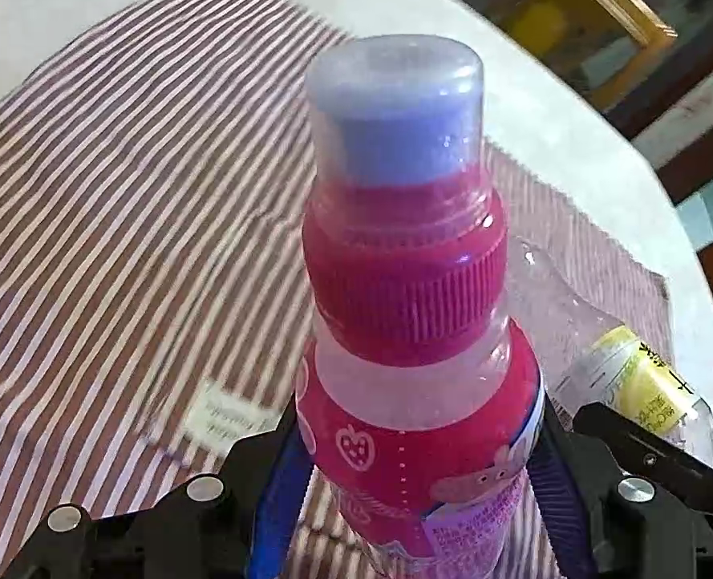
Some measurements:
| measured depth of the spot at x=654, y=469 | 15 cm. |
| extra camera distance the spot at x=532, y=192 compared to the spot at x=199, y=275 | 21 cm. |
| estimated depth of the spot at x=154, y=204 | 26 cm. |
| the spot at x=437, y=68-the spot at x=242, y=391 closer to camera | The spot at x=437, y=68. |
